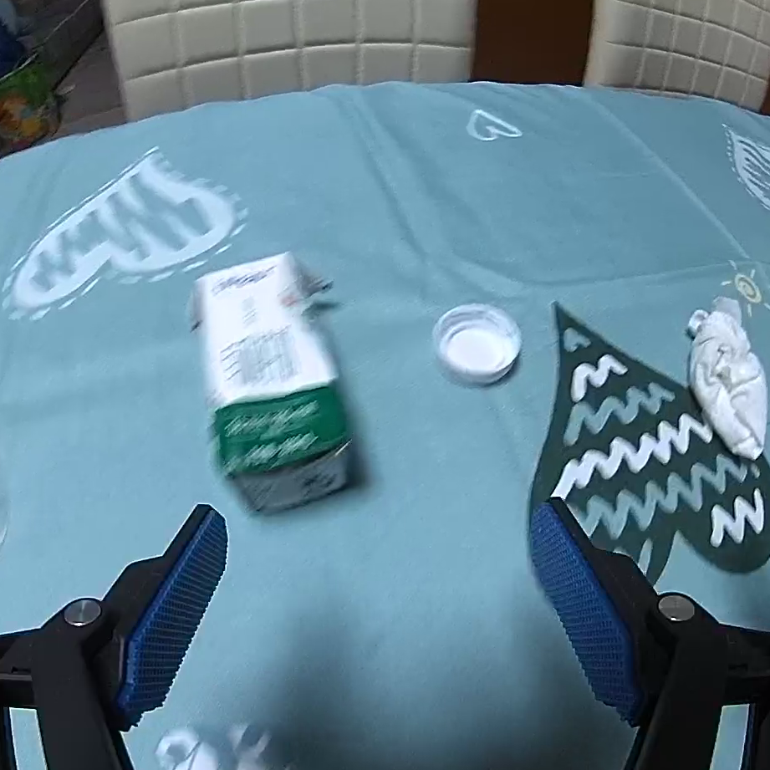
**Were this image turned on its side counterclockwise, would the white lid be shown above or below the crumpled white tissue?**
Below.

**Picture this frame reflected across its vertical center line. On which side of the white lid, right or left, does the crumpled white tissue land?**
Left.

